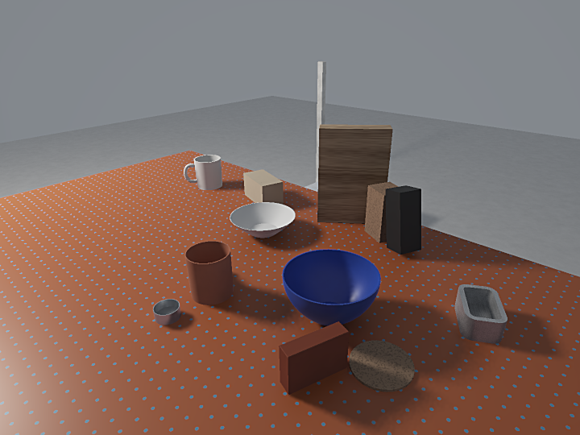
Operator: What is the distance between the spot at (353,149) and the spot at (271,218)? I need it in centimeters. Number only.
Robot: 25.0
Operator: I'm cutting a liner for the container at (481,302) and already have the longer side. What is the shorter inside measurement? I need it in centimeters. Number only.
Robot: 4.3
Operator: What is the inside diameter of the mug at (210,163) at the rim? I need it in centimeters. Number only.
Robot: 7.0
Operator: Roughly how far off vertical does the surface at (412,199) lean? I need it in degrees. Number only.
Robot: 11
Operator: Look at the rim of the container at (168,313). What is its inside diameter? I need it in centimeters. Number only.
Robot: 4.0
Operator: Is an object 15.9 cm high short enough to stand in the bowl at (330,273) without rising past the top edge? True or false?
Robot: false
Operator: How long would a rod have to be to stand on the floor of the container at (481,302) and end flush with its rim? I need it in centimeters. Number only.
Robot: 3.2
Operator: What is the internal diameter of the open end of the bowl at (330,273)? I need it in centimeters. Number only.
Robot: 14.7
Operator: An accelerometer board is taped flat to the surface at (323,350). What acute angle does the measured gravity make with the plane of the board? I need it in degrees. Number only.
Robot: 0
